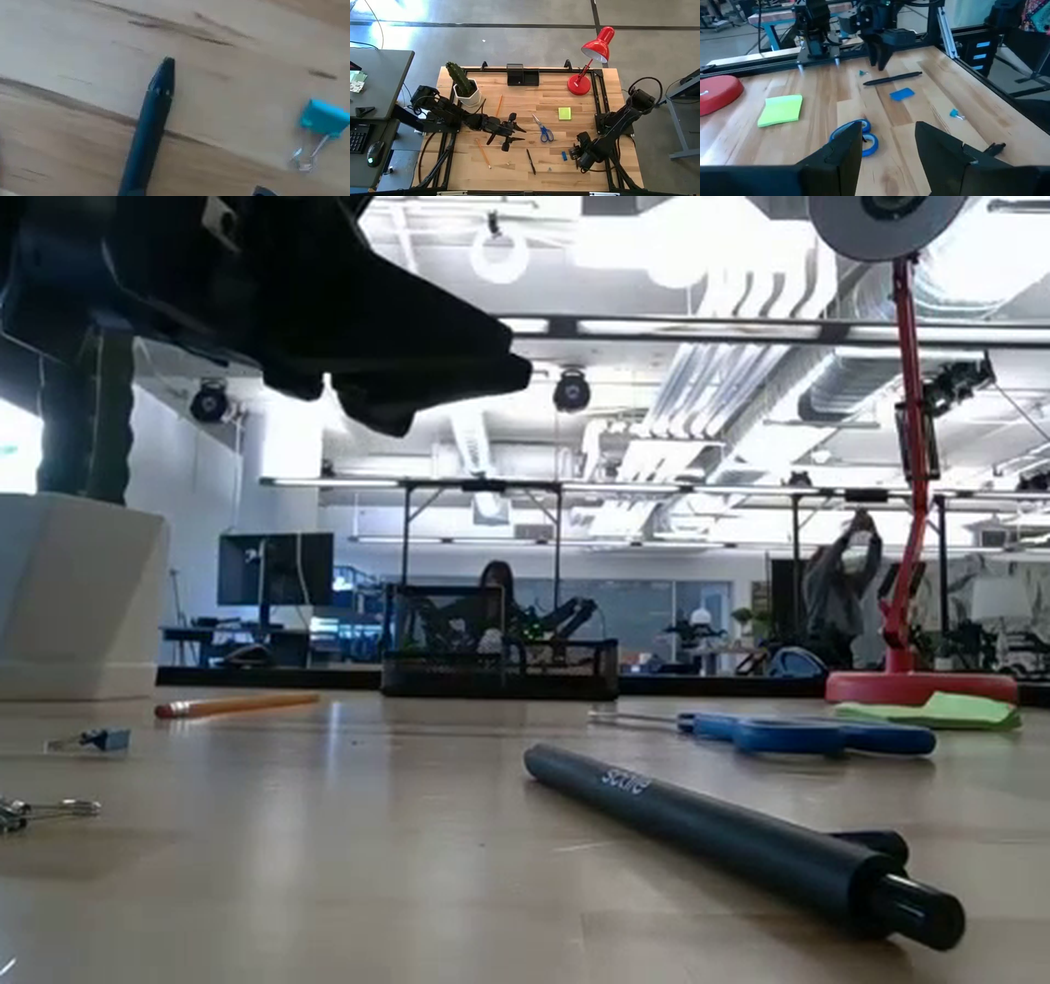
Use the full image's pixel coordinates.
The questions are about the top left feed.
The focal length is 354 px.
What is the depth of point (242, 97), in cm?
12.9
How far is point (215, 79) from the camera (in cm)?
12.8
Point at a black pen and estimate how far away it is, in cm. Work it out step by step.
Pixel: (147, 128)
Edges: (135, 125), (163, 133)
Size in pixels = √((163 - 135)² + (133 - 125)²) = 29 px
True size ≈ 1.0 cm
Depth = focal length × true size / size in pixels = 354 × 1.0 / 29 = 12.2 cm
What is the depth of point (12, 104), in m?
0.131
